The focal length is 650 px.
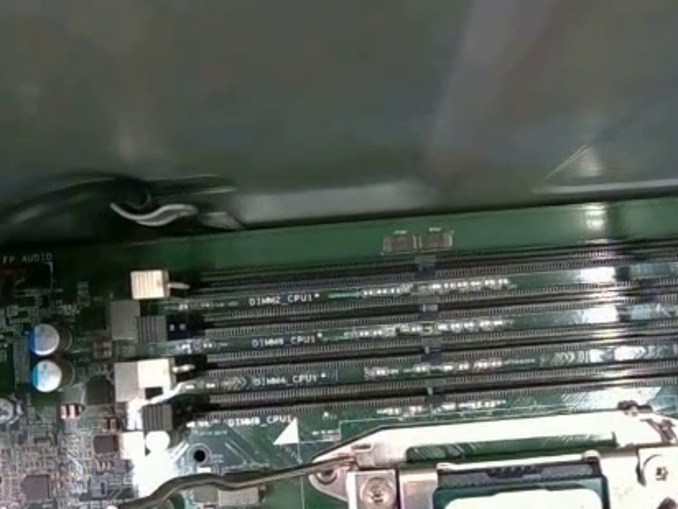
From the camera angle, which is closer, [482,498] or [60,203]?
[60,203]

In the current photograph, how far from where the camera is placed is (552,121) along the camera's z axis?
0.105m

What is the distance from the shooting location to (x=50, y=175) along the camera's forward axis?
12.4 centimetres

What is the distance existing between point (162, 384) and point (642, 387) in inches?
4.59

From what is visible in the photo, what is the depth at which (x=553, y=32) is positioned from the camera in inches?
2.88

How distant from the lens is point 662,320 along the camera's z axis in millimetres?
158

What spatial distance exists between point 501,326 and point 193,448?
0.084 m

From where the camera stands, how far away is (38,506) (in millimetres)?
164

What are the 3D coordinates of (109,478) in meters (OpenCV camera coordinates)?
(-0.059, 0.057, 0.164)

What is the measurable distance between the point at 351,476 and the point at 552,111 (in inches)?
3.91

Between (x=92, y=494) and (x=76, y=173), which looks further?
(x=92, y=494)

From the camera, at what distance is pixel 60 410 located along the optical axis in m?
0.166

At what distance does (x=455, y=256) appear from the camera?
16.4cm

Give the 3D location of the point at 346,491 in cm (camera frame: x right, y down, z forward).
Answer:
(0.2, 5.9, 15.9)

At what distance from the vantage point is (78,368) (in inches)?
6.57

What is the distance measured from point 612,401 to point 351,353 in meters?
0.067
